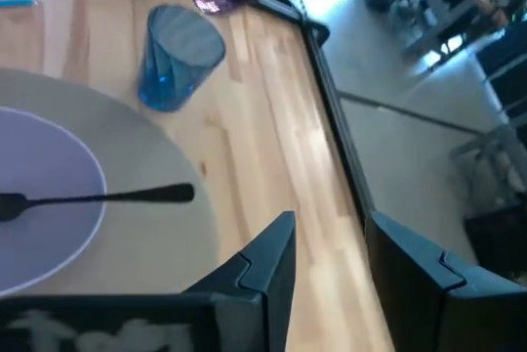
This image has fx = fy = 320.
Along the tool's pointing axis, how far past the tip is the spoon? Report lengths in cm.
15.6 centimetres.
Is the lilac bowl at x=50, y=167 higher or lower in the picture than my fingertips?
The lilac bowl at x=50, y=167 is higher in the picture.
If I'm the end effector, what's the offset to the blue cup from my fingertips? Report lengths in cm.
To get to the blue cup: 16.5 centimetres left, 6.4 centimetres up and 33.1 centimetres forward.
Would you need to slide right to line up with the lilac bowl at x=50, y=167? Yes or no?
No
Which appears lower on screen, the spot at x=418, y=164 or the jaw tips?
In the image, the jaw tips appear lower than the spot at x=418, y=164.
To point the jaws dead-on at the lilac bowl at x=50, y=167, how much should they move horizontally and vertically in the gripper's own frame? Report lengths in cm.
In gripper coordinates, pointing the fingers straight at the lilac bowl at x=50, y=167 calls for a shift of 24.3 centimetres left and 3.9 centimetres down.
